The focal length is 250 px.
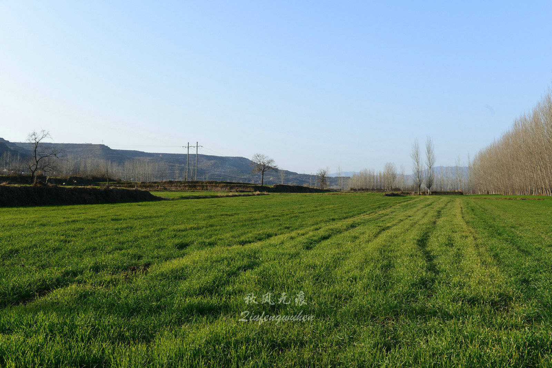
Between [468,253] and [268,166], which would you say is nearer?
[468,253]

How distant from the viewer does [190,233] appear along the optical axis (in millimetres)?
9625

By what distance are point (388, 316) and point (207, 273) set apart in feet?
11.4

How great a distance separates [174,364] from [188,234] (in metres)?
7.41

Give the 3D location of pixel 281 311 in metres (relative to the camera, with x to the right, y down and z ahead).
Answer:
(0.09, 1.92, 3.73)

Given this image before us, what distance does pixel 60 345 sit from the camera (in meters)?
2.72

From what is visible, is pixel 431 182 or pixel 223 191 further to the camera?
pixel 431 182

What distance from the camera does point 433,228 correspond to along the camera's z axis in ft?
39.6

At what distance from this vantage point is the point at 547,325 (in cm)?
333

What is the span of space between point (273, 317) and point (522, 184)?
3584 inches

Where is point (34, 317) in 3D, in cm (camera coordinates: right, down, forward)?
(-322, 178, 330)

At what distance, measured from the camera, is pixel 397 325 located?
341cm

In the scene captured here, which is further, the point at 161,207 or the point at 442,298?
the point at 161,207

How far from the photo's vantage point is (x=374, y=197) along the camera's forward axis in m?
45.1

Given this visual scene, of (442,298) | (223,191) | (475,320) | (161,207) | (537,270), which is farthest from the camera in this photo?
(223,191)

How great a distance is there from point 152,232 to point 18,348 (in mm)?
7320

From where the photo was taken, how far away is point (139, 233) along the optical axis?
368 inches

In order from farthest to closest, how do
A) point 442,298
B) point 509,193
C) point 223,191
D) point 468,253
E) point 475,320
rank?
point 509,193, point 223,191, point 468,253, point 442,298, point 475,320

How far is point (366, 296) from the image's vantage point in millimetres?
4219

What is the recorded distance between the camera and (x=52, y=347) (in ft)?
8.79

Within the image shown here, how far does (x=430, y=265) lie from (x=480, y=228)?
8535 mm

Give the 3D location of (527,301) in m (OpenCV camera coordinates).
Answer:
(4.21, 1.97, 4.16)

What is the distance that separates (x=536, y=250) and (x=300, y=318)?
8.92 metres
